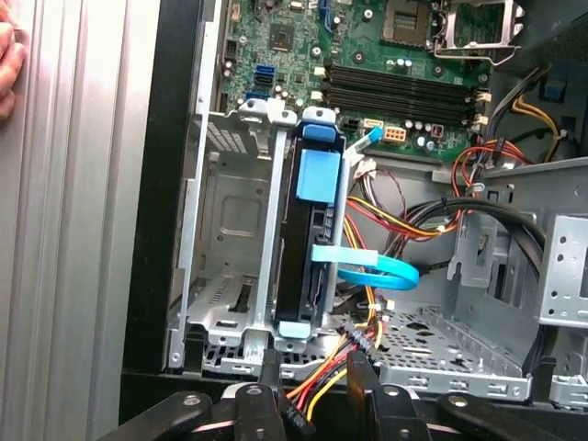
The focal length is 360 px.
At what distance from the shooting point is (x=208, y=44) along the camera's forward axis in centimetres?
17.5

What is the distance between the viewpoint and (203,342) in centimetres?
18.1

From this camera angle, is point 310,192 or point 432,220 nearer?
point 310,192

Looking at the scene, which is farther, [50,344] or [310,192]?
[50,344]

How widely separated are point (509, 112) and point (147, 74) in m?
0.344

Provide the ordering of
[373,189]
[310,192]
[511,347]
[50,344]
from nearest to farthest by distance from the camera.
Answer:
[310,192], [511,347], [373,189], [50,344]

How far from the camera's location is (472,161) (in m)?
0.337

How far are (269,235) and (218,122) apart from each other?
0.071 meters

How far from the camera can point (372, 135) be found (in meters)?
0.283

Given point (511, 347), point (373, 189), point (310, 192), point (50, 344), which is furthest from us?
point (50, 344)

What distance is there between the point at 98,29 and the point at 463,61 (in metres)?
0.337

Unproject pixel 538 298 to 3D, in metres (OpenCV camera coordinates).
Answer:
(0.137, 0.041, 0.201)

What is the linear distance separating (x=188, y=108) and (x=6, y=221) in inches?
10.89

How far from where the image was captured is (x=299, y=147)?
193mm

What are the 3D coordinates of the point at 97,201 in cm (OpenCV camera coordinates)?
(-18.4, -2.2, 33.9)

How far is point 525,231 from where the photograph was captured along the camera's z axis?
0.251 metres

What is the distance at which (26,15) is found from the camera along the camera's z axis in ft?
1.069

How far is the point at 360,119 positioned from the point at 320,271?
18.4 cm

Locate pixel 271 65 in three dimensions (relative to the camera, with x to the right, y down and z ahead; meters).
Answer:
(-0.020, -0.142, 0.322)

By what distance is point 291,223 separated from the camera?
0.196 meters

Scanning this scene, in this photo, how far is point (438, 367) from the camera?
0.731ft

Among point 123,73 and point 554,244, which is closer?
point 554,244

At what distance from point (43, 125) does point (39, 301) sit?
165 mm
